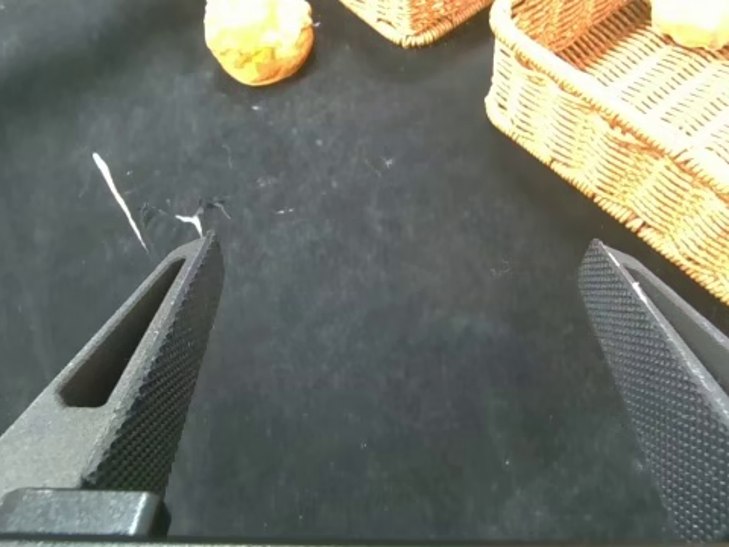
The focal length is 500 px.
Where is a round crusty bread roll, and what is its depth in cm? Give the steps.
Position in the image: (257, 29)
Opposite edges: (207, 43), (312, 43)
Span in the image = 312 - 207 = 105 px
Actual span ≈ 7.4 cm
Depth = focal length * actual span / span in the image = 500 * 7.4 / 105 = 35.2 cm
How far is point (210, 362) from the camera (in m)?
0.276
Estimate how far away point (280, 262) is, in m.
0.297
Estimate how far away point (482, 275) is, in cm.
27.0
